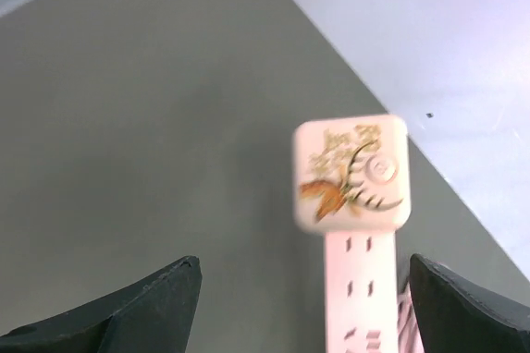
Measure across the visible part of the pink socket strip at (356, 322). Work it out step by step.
Actual size ≈ 4.4 cm
Endpoints: (325, 323), (397, 321)
Size in pixels = √((397 − 325)² + (323 − 321)²) = 72 px
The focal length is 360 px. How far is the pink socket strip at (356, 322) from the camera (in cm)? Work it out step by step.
Depth = focal length × actual size / size in pixels = 360 × 4.4 / 72 = 22.0 cm
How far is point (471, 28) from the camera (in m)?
0.31
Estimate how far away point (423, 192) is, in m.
0.42
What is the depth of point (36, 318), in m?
0.20
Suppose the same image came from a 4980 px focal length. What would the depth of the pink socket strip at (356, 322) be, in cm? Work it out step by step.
Depth = focal length × actual size / size in pixels = 4980 × 4.4 / 72 = 304.3 cm
